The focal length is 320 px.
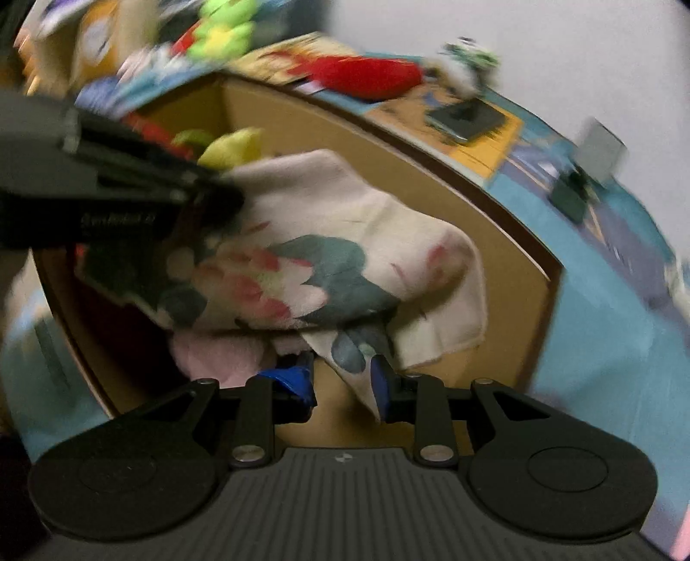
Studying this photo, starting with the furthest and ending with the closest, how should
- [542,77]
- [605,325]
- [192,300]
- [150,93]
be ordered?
[150,93], [542,77], [605,325], [192,300]

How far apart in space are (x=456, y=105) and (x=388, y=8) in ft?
0.878

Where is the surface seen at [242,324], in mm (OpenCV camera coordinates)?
(-52, 21, 155)

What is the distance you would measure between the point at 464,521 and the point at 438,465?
16mm

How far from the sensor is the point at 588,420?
20.6 cm

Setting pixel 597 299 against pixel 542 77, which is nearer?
pixel 597 299

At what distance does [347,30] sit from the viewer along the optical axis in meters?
0.520

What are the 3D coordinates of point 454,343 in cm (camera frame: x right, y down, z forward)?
(8.1, 4.6, 22.6)

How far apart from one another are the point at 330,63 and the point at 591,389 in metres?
0.513

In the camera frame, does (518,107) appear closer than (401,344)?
No

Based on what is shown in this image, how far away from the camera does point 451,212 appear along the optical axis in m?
0.192

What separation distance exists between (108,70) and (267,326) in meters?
0.699

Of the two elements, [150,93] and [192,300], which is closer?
[192,300]

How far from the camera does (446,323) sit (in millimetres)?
222

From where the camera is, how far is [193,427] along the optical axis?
0.065 meters

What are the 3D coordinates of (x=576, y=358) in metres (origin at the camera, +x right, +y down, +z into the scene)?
(0.215, 0.071, 0.235)

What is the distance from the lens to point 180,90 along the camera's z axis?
0.205 metres

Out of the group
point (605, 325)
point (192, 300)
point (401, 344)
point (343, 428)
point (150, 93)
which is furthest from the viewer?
point (150, 93)

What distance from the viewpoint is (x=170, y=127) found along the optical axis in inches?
8.66

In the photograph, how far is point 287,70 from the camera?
1.389 ft

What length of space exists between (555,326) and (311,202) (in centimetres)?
24.5

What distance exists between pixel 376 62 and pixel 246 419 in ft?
1.549

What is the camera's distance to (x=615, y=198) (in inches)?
15.00
